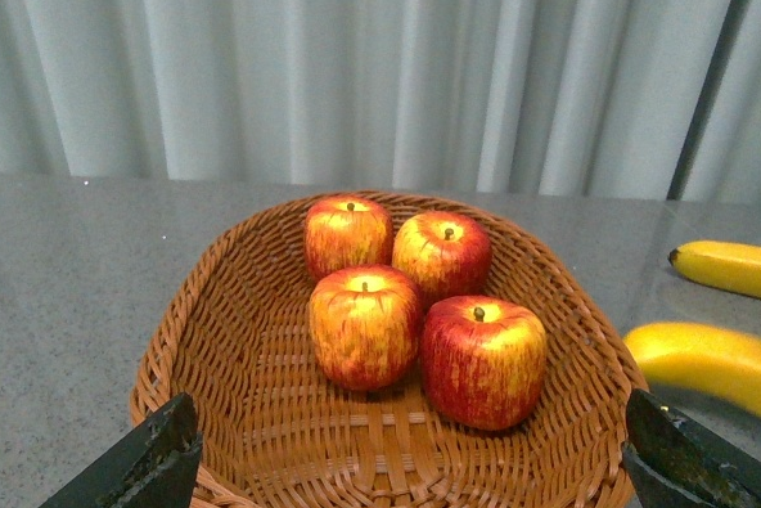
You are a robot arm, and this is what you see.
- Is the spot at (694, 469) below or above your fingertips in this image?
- Below
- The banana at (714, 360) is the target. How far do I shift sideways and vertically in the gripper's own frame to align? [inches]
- Right by 7.7 in and down by 4.3 in
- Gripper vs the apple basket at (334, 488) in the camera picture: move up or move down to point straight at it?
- Down
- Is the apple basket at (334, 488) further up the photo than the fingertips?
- No
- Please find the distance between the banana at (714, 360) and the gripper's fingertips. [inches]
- 10.6 in
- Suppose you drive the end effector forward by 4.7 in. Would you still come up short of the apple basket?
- No
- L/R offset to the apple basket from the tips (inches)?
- Left by 0.7 in
